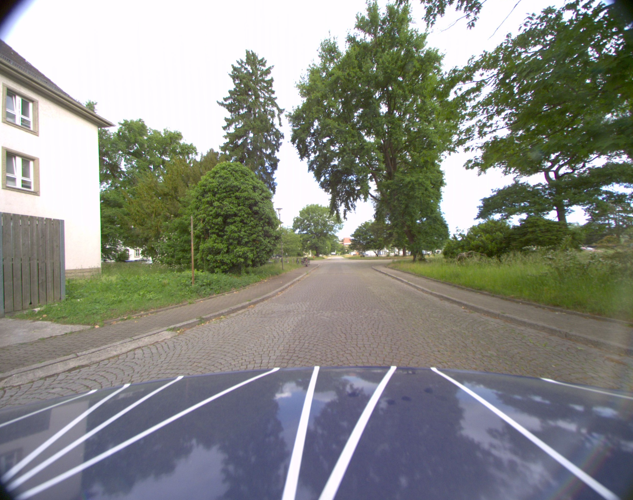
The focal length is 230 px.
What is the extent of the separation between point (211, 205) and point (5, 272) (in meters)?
7.59

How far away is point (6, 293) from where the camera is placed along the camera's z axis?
5490mm

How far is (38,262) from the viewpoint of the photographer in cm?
611

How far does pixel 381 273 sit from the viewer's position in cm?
1841

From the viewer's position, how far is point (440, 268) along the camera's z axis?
12012mm

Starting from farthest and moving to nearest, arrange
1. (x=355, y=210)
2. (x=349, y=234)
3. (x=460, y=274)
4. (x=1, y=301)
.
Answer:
(x=349, y=234) → (x=355, y=210) → (x=460, y=274) → (x=1, y=301)

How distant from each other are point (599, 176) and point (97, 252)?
1400 inches

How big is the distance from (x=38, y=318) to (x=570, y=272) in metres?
14.4

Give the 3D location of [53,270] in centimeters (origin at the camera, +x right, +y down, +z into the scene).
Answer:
(-744, 58, 643)

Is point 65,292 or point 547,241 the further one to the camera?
point 547,241

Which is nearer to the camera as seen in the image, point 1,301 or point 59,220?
point 1,301

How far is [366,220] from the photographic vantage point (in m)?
69.0

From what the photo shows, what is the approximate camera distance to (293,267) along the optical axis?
2447 centimetres

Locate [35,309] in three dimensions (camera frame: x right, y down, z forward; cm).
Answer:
(-742, 158, 600)

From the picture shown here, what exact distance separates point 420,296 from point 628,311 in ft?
16.0

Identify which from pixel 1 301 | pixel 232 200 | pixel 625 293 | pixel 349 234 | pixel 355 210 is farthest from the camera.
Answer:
pixel 349 234

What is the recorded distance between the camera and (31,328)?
17.0ft

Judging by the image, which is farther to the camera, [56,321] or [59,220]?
[59,220]

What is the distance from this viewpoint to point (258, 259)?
13.4 meters

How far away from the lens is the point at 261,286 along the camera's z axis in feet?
39.5

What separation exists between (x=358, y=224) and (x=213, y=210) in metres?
63.0

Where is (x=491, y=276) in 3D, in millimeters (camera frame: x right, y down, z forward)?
(7092, 1069, 9163)

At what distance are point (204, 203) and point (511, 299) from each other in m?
13.4
